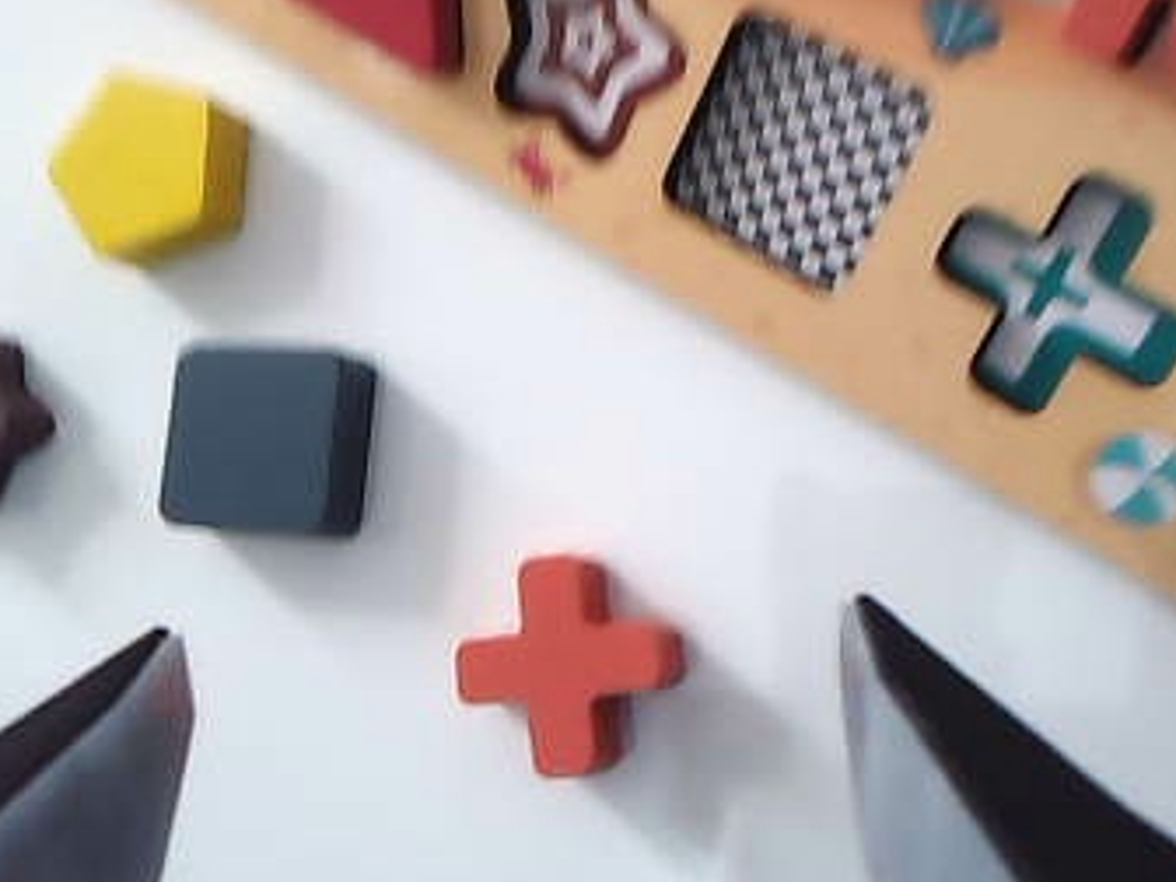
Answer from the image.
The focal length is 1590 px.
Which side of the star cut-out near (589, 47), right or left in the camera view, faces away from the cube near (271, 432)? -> right
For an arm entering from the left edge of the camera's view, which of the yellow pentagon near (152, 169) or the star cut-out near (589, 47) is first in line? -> the yellow pentagon
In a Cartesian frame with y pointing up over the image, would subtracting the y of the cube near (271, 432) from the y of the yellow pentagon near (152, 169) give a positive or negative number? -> positive
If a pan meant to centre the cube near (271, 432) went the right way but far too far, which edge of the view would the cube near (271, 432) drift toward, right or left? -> right
